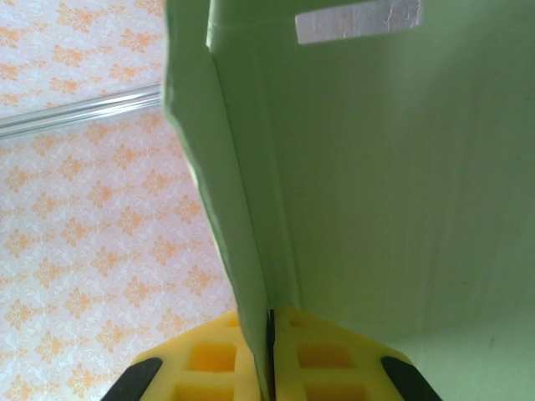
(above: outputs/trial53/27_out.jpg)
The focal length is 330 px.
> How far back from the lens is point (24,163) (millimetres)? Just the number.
712
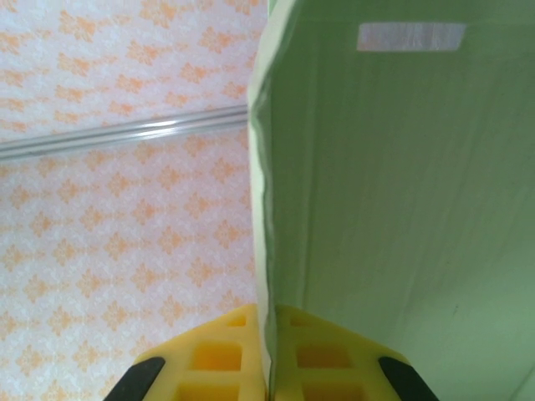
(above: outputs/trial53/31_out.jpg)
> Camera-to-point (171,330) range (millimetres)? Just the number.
645
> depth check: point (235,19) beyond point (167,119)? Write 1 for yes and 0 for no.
0
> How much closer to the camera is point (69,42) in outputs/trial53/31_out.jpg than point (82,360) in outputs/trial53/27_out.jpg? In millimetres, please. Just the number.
117
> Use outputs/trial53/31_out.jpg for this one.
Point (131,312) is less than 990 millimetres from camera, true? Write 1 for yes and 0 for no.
1
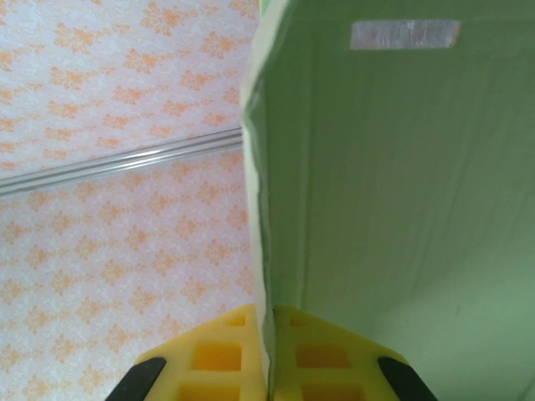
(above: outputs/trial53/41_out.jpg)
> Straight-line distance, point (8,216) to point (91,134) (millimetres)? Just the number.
345
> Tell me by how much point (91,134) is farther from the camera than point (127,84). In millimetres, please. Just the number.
130
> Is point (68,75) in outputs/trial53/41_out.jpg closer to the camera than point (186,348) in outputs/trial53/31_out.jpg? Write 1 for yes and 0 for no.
0
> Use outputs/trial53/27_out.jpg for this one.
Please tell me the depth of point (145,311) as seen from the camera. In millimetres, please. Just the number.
625
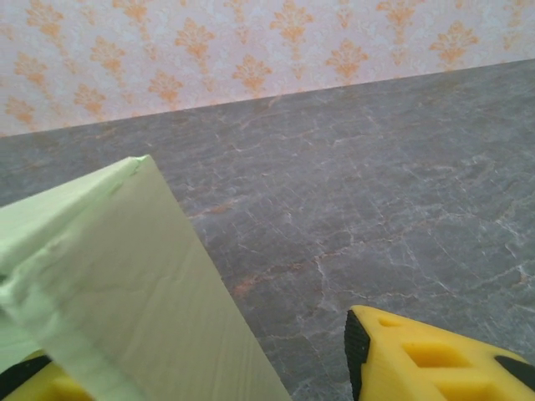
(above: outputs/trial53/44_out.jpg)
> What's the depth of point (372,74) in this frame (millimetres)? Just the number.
482
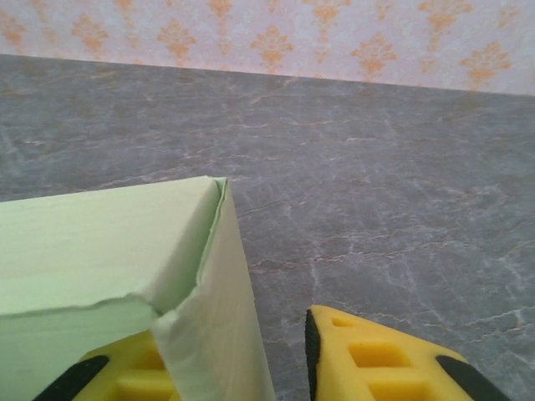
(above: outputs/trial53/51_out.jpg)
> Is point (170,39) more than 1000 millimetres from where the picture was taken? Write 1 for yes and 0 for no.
0
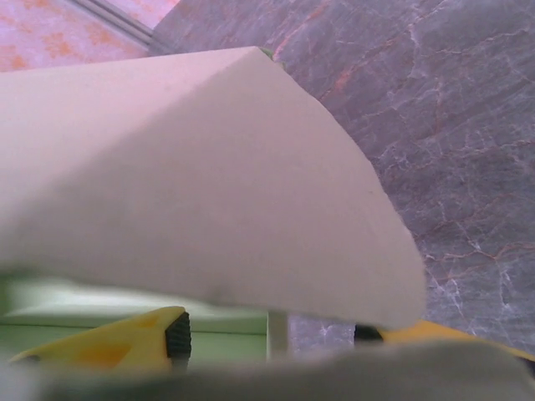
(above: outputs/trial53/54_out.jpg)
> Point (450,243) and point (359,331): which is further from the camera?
point (450,243)
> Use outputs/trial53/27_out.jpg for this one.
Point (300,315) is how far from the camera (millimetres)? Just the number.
82
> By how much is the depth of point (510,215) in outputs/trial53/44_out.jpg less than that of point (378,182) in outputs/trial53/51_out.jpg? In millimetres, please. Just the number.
51
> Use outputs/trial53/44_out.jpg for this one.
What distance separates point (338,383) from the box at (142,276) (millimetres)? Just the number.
172
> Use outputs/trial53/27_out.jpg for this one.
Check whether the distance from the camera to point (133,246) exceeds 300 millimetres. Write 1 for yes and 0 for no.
1
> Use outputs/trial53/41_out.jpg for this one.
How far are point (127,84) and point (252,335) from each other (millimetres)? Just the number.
587
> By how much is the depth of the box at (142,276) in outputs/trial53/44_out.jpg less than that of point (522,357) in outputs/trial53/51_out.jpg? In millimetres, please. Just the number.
134
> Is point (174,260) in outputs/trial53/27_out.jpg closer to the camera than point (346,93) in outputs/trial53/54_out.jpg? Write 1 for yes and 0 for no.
0
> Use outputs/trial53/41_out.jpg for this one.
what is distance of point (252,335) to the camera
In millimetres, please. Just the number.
71
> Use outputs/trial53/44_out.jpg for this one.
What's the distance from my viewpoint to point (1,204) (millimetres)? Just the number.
415
